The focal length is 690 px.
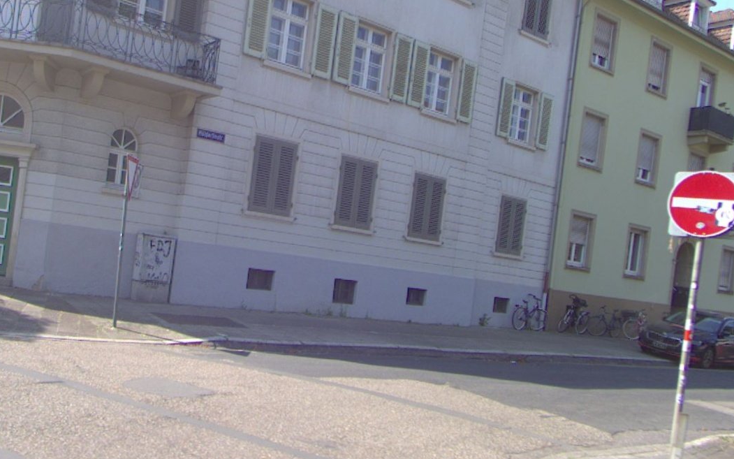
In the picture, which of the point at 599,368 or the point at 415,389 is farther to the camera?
the point at 599,368

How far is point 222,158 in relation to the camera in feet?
49.2

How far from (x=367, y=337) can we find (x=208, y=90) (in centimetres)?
592

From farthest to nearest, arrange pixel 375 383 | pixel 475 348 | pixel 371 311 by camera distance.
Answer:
pixel 371 311 → pixel 475 348 → pixel 375 383

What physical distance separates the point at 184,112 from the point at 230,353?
18.7ft

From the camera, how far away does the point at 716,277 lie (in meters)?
30.8

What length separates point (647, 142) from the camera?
1068 inches

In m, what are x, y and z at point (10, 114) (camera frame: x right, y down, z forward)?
(-7.10, -2.23, 12.94)

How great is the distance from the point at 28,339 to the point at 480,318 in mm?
14758

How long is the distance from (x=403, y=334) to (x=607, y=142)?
1281 centimetres

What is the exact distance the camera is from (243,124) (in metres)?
15.4

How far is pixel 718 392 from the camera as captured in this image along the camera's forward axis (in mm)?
14381

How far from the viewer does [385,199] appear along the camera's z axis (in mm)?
18316

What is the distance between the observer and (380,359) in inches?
484

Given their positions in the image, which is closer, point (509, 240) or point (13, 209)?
point (13, 209)

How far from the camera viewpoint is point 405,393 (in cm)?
897

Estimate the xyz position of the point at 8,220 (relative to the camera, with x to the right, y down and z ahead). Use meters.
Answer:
(-7.17, -0.18, 12.89)

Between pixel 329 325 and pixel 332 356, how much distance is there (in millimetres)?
3414

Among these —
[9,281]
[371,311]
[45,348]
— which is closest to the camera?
[45,348]

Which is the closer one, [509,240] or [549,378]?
[549,378]

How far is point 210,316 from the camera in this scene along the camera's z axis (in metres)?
13.5

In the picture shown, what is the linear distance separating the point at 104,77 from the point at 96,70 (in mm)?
549

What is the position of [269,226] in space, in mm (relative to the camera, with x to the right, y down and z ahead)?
(-2296, -82, 15944)
